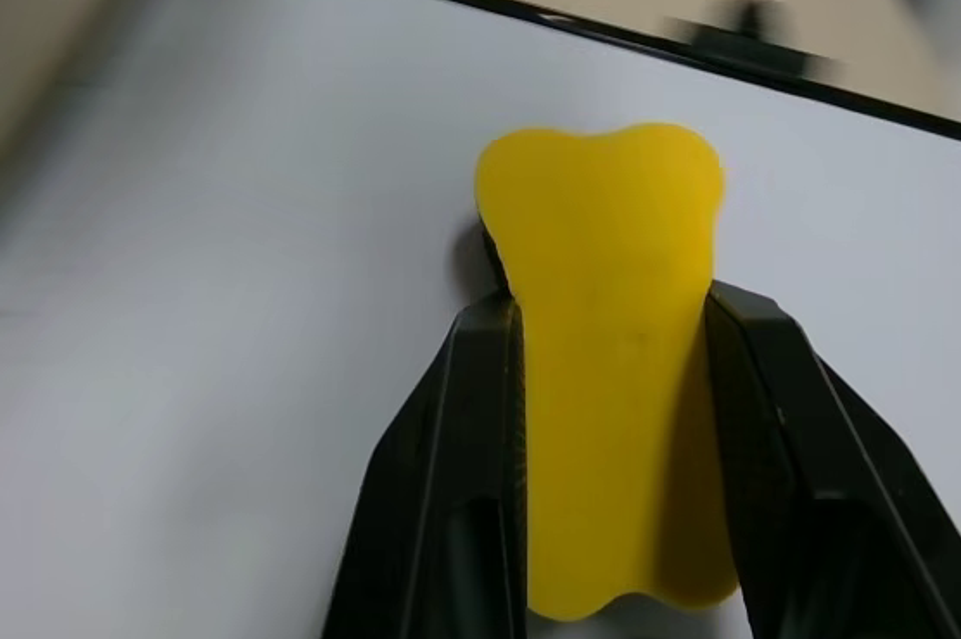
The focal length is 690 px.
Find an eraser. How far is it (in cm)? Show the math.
Location: (605, 337)
Endpoints: (596, 133), (622, 595)
Size in the image = √((622 - 596)² + (595 - 133)²) = 463 px
Real size ≈ 6.4 cm
Distance = focal length · real size / size in the image = 690 · 6.4 / 463 = 9.5 cm
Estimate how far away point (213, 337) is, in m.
0.10
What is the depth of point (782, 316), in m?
0.09
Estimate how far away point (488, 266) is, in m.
0.11
